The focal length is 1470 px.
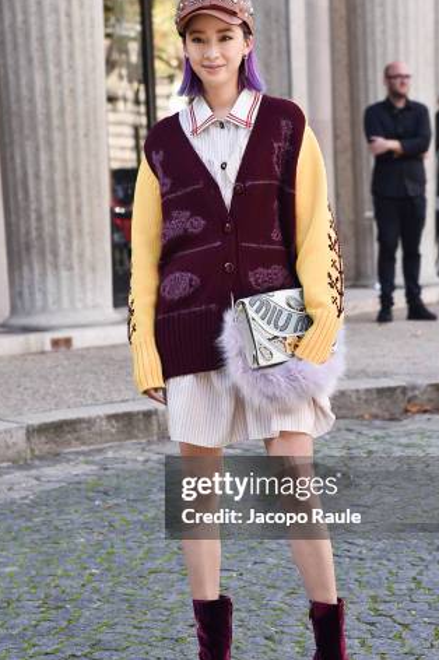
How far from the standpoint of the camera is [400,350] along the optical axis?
9.73m

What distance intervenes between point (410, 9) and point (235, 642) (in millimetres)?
9806

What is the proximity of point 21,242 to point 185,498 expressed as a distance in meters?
7.35

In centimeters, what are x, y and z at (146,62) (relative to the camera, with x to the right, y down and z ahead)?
(-63, -230, 1267)

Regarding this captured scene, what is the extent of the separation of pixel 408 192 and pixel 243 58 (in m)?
7.37

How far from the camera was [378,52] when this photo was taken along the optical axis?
13197mm

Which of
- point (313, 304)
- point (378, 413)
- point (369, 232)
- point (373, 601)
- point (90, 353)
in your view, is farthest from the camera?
point (369, 232)

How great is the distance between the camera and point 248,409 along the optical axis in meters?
3.48

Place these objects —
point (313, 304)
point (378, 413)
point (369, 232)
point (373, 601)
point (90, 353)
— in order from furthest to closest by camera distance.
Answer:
point (369, 232) → point (90, 353) → point (378, 413) → point (373, 601) → point (313, 304)

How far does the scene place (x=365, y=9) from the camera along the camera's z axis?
1323 centimetres

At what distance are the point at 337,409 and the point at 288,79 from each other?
5829 mm

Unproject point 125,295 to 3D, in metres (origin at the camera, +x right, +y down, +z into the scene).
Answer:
(-0.83, -0.30, 12.97)

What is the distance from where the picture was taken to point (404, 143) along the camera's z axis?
35.1 feet

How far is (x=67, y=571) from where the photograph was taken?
4.97 meters

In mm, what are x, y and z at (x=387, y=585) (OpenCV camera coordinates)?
(537, 813, 4670)

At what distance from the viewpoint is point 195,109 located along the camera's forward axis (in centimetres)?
355

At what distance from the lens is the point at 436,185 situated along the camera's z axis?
47.5 feet

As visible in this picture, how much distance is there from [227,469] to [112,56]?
657cm

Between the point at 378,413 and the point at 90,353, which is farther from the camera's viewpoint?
the point at 90,353

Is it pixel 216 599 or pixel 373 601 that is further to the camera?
pixel 373 601

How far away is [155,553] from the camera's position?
5.17 m

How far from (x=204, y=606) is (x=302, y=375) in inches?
24.5

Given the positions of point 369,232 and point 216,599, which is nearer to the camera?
point 216,599
